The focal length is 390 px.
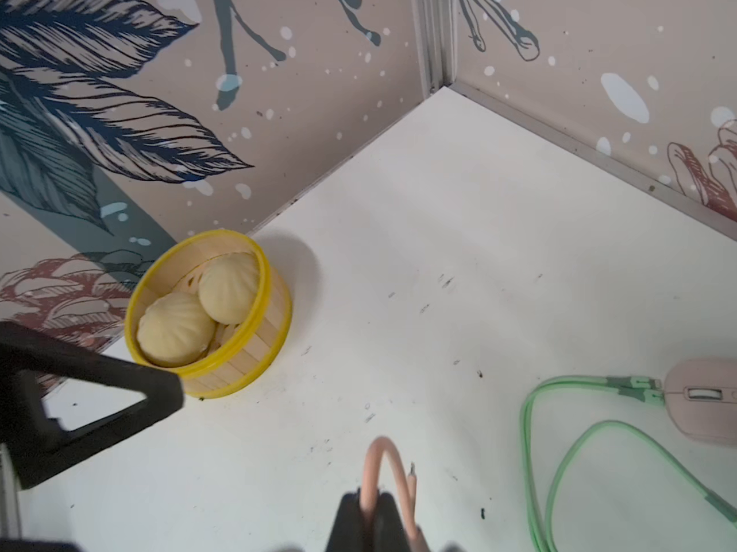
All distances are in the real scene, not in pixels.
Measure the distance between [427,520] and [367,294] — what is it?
0.212 metres

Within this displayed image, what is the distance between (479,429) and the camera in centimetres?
33.2

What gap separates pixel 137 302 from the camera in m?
0.416

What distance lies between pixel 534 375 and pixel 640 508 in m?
0.113

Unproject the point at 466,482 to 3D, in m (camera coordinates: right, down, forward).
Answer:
(0.081, 0.159, 0.314)

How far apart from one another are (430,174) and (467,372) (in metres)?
0.247

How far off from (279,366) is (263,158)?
27.8cm

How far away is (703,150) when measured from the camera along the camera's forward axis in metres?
0.390

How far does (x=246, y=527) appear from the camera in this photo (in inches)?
13.19

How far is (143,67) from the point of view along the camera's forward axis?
40.2 centimetres

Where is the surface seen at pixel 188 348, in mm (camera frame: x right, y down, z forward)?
(-180, 68, 384)

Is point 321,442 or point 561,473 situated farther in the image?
point 321,442

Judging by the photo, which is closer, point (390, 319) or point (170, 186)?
point (390, 319)

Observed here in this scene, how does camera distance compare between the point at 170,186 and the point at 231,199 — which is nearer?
the point at 170,186

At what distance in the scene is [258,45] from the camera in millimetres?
457

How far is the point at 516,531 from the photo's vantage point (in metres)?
0.289

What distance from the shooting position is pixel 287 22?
0.460 meters

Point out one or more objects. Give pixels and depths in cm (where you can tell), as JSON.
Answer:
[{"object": "pink cable", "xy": [370, 467]}, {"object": "yellow bun basket", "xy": [209, 317], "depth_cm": 40.2}]
